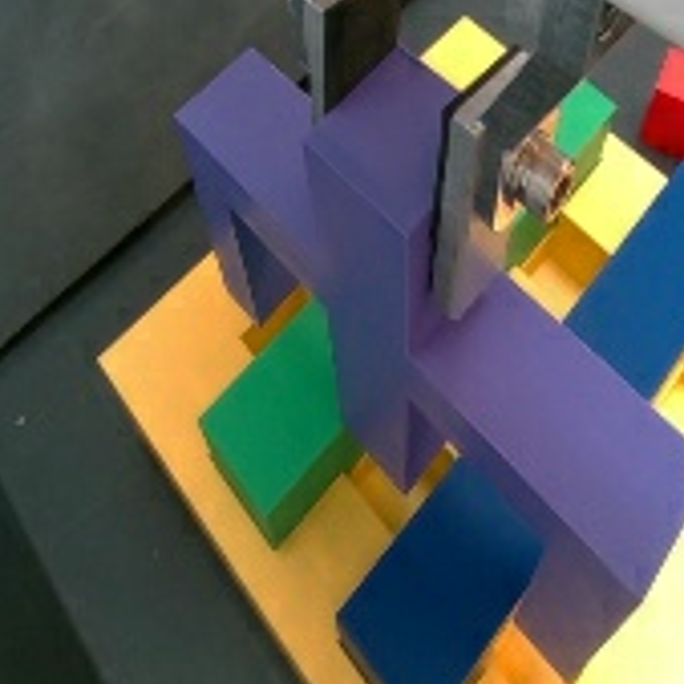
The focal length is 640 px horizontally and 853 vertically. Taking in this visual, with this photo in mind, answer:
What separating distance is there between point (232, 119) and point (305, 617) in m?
0.126

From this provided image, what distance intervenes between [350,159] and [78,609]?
21.9 cm

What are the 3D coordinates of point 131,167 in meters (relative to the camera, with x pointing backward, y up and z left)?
(-0.348, 0.071, 0.114)

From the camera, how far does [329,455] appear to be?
22.2 centimetres

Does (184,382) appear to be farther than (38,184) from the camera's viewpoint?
No

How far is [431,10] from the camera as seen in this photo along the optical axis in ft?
1.398

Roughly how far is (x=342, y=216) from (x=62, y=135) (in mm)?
246

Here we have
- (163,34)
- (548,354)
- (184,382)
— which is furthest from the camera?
(163,34)

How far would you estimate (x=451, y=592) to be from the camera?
192 millimetres

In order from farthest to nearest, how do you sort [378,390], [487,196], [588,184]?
[588,184] > [378,390] > [487,196]

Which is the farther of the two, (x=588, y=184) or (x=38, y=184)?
(x=38, y=184)

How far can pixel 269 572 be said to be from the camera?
0.226 metres

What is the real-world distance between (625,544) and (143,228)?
300 millimetres

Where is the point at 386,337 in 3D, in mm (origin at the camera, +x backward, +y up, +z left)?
(-154, 1, -11)

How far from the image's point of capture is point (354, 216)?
0.136 m

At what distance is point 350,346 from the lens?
17.6 cm

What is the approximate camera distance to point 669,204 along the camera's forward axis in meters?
0.247

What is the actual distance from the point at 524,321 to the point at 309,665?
118mm

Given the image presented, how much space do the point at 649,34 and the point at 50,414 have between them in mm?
399

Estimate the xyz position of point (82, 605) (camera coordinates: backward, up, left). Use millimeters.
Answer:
(-278, -86, 113)

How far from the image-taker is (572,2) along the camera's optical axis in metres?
0.093

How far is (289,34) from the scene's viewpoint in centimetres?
38.4
